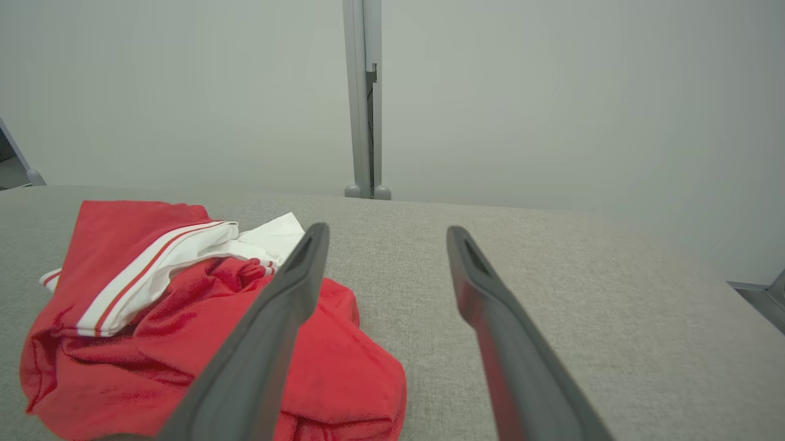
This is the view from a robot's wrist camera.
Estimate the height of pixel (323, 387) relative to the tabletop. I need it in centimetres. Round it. 3 centimetres
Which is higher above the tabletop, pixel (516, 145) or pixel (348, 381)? pixel (348, 381)
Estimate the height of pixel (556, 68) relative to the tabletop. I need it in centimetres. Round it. 14 centimetres
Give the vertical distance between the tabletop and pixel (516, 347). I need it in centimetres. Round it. 13 centimetres
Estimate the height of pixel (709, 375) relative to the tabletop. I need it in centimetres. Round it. 0 centimetres
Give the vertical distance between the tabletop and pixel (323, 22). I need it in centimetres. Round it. 20 centimetres
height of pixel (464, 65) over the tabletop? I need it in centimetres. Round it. 14 centimetres
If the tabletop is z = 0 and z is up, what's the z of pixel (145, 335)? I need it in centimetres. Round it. 3 centimetres
